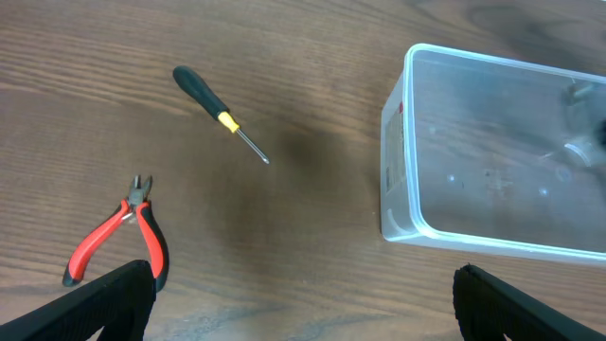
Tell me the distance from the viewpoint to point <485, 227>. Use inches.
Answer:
13.3 in
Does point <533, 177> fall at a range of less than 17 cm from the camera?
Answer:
No
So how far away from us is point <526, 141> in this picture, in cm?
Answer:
38.9 cm
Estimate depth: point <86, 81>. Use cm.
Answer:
33.5 cm
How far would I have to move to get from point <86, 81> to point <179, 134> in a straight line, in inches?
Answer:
4.8 in
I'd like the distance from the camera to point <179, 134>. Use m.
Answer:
0.328 m
